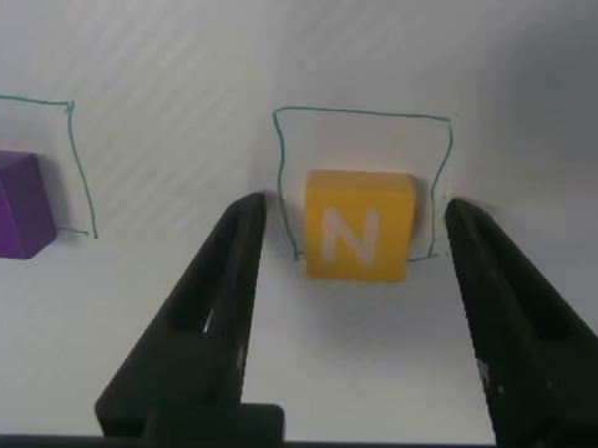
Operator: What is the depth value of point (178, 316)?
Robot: 0.094 metres
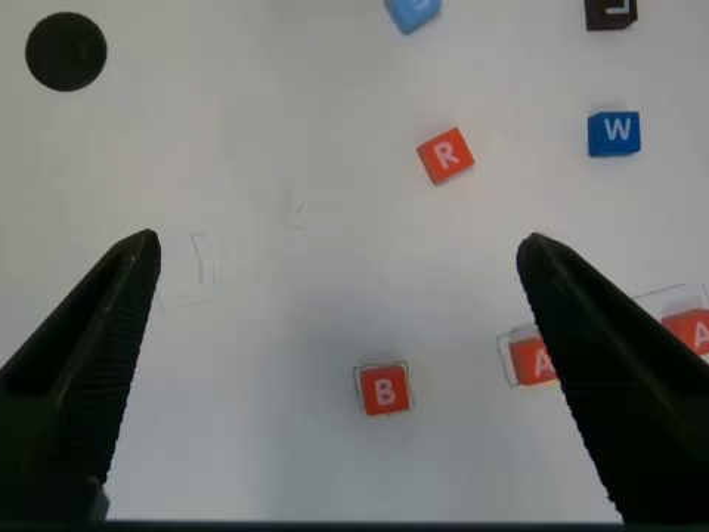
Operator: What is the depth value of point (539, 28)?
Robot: 0.375 metres
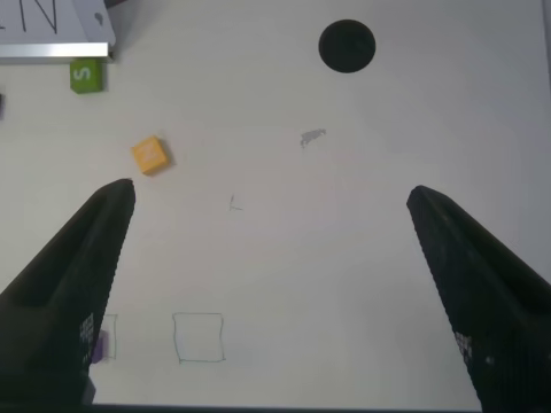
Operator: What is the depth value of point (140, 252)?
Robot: 0.372 metres
